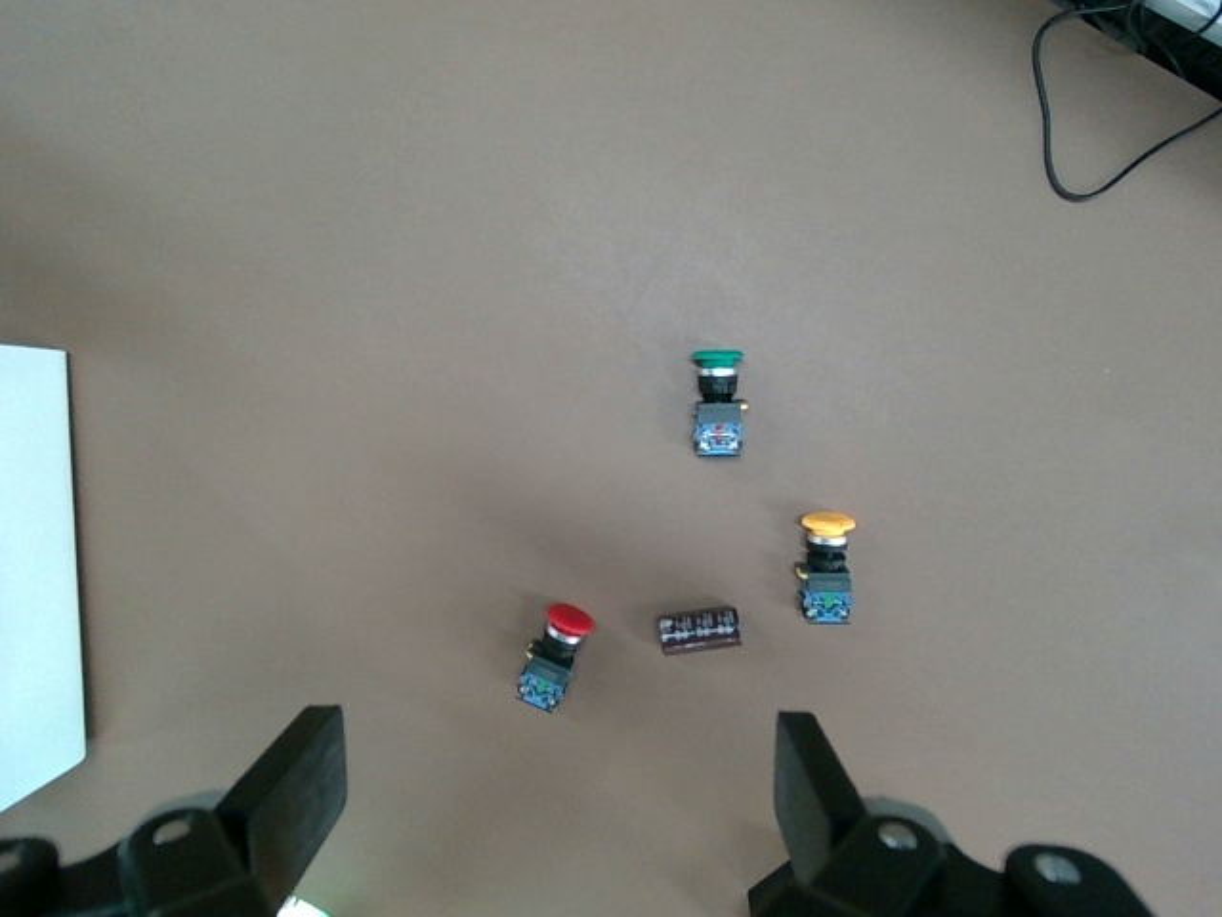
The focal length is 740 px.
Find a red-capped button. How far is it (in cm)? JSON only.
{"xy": [566, 619], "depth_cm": 57.1}
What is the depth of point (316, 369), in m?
0.593
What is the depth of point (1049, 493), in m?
0.557
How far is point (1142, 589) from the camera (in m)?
0.559
